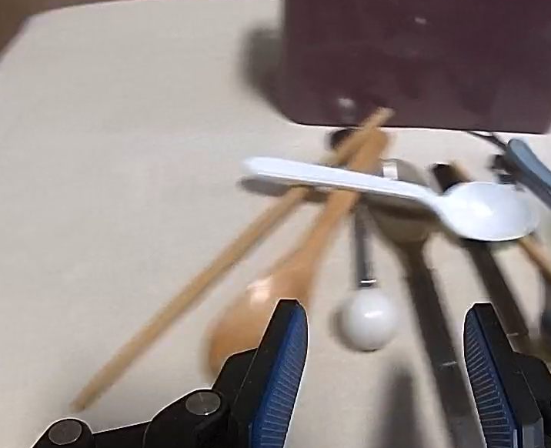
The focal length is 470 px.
<question>Report the point-to-point distance between the spot at (475, 231) and the white plastic spoon at (489, 208).</question>
<answer>1.9 centimetres</answer>
<question>If I'm looking through this camera, how far away is the beige table at (35, 170)?</question>
<answer>22.8 centimetres</answer>
<question>camera to the chopstick at (197, 293) distance pls</question>
<answer>18.2 centimetres</answer>
<question>Which of these two is further from the camera: the purple bin at (443, 38), the white-ball-tipped utensil at (368, 320)?</question>
<answer>the purple bin</answer>
<question>What's the straight distance from the chopstick at (197, 293) over to the beige table at (35, 170)?</question>
<answer>12.0 centimetres</answer>
<question>Find which of the spot at (263, 406) and the spot at (475, 231) lies farther from the camera.</question>
<answer>the spot at (475, 231)</answer>
